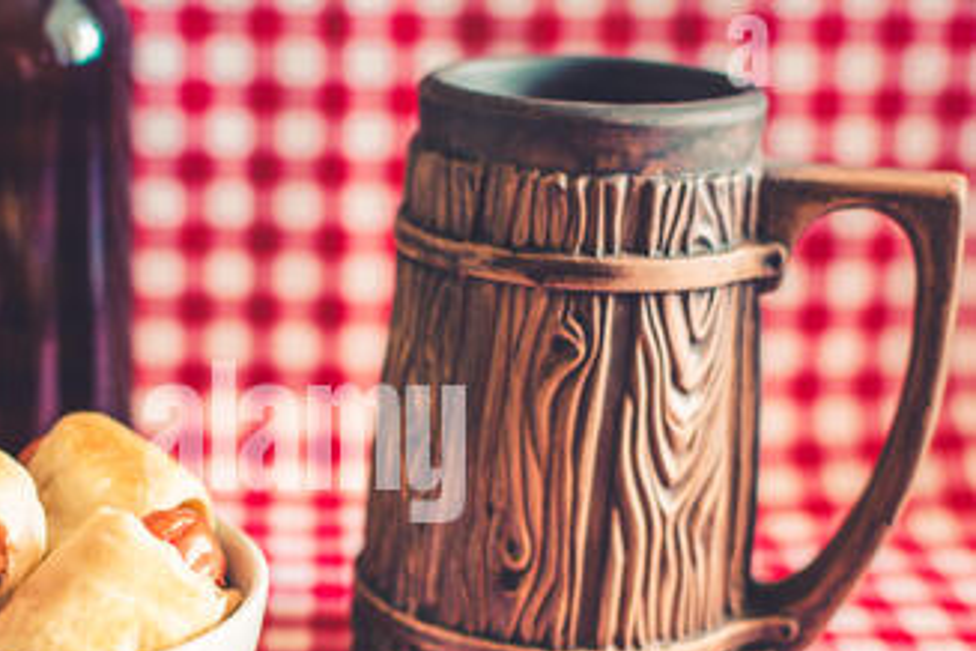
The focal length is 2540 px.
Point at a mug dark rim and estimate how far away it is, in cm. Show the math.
Location: (598, 108)
Opposite edges: (422, 82), (765, 103)
Span in pixels = sqrt((765 - 422)^2 + (103 - 82)^2) = 344 px
Physical span: about 8.1 cm
Distance = focal length * physical span / span in pixels = 2540 * 8.1 / 344 = 59.8 cm
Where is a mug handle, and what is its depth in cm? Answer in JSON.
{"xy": [920, 374], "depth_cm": 61.7}
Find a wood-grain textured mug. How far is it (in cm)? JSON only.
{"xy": [610, 416], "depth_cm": 60.4}
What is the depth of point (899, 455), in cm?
62.4
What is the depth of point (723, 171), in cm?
59.8
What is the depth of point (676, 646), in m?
0.625
